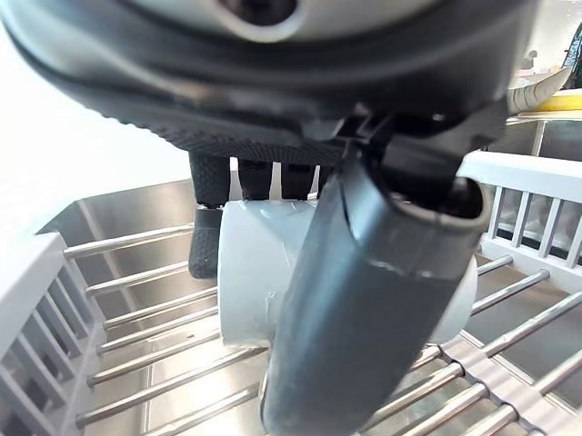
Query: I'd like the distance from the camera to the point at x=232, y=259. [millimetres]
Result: about 97 mm
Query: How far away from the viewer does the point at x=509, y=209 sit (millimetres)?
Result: about 244 mm
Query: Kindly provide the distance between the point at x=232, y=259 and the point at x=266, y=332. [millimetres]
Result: about 30 mm
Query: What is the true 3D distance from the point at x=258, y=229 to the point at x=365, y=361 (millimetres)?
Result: about 60 mm
